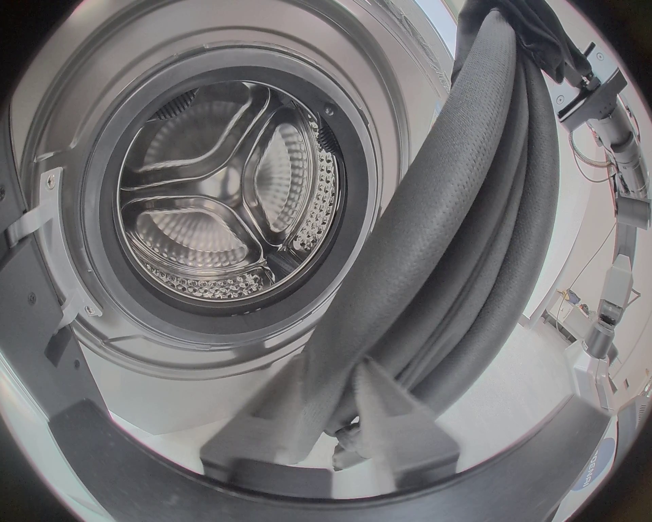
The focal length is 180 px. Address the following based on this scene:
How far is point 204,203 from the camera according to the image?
0.34 metres

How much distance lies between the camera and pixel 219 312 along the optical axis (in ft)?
0.76

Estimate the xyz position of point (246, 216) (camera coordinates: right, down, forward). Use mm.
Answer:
(-204, -113, 426)

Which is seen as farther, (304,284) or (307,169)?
(307,169)

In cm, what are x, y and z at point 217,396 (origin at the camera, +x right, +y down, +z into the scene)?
(-18.6, 23.3, 22.7)

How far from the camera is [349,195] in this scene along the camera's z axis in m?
0.26

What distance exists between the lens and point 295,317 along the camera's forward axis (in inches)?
10.45

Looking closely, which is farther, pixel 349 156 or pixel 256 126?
pixel 256 126

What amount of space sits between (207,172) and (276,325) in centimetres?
33.7

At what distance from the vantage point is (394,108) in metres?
0.17

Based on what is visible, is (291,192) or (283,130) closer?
(283,130)

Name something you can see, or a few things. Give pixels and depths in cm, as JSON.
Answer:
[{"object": "drum", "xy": [225, 196], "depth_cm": 36.3}]

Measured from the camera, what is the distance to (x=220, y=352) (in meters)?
0.20

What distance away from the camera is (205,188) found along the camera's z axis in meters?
0.32

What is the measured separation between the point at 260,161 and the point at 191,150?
0.16 m

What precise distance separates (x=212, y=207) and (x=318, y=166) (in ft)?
0.95

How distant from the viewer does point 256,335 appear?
0.23 metres

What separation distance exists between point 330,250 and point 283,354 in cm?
20.5
